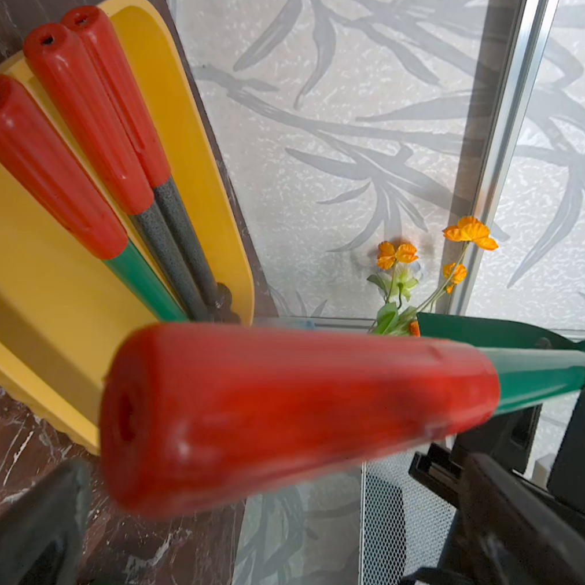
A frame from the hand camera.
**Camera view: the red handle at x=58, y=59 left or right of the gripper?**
left

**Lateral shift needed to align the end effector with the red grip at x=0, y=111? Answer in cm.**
left by 10.2 cm

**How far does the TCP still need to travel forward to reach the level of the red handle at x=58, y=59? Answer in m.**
0.129 m

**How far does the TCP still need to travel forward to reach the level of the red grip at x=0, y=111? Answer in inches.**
3.6 in

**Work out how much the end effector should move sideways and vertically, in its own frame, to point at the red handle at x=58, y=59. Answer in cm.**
left by 9.6 cm and up by 8.3 cm

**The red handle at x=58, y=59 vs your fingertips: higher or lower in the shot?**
higher

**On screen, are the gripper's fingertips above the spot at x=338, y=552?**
yes

